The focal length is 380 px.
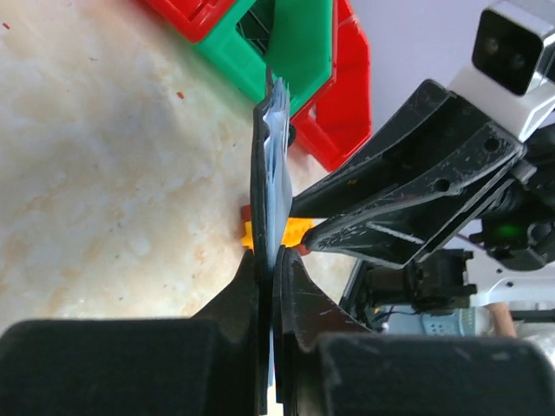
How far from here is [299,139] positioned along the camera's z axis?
406 mm

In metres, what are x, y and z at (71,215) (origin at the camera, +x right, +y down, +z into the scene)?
(-0.116, 0.004, 0.209)

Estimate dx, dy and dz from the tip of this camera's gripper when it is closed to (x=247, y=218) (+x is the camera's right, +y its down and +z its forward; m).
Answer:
(-0.026, -0.009, 0.196)

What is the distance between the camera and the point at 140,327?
3.4 cm

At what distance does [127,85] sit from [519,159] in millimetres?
248

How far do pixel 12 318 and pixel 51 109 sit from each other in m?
0.112

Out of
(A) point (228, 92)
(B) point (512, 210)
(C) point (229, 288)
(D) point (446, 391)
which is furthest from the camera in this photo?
(A) point (228, 92)

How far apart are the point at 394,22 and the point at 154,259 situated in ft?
2.052

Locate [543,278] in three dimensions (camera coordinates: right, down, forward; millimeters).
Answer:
(322, 86, 452)

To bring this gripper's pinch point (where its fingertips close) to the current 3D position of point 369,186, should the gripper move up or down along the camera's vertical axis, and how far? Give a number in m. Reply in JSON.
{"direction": "up", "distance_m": 0.033}

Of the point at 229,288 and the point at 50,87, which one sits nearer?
the point at 229,288

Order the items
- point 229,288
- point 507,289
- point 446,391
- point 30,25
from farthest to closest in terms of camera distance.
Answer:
1. point 507,289
2. point 30,25
3. point 229,288
4. point 446,391

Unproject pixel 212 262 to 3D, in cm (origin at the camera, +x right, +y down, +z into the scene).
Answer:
(-5.3, 4.4, 30.5)

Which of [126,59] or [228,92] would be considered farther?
[228,92]

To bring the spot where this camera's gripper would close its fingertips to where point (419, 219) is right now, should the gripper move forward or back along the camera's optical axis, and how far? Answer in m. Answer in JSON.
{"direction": "forward", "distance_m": 0.086}

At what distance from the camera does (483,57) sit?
221 millimetres

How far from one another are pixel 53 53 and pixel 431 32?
2.076 ft

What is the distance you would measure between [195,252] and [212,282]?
0.031m

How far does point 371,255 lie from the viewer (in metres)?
0.236

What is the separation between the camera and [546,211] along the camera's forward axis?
0.289 meters

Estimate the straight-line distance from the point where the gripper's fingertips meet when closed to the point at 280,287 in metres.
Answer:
0.047

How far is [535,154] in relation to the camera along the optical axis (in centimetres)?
26.0

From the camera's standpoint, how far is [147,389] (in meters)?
0.031

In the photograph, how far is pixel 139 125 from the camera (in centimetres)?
25.7

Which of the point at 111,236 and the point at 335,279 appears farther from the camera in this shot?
the point at 335,279

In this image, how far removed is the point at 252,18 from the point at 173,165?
0.199 meters

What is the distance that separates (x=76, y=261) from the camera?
0.685 feet
